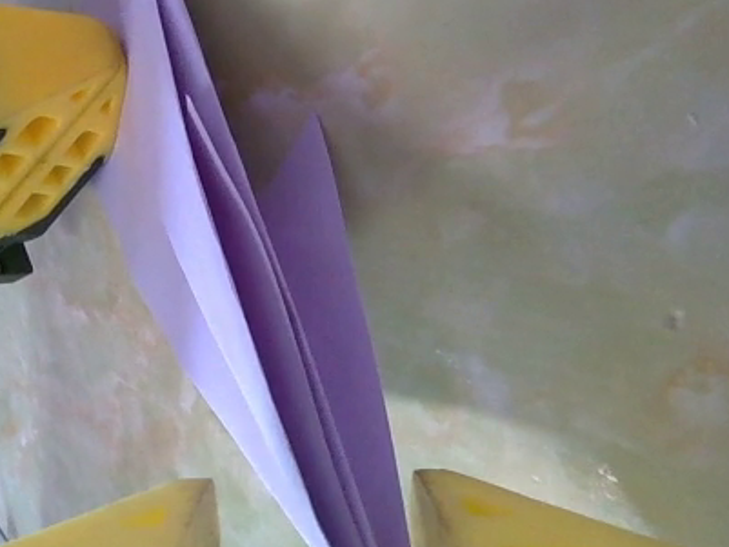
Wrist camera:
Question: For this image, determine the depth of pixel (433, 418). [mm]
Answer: about 122 millimeters

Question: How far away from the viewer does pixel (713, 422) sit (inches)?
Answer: about 3.4 inches

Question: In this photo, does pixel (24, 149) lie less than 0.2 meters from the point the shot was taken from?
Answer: yep

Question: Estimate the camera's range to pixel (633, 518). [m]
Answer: about 0.097 meters

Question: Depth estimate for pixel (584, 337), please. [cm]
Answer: about 9.7 centimeters

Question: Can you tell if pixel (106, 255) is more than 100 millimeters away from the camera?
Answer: yep

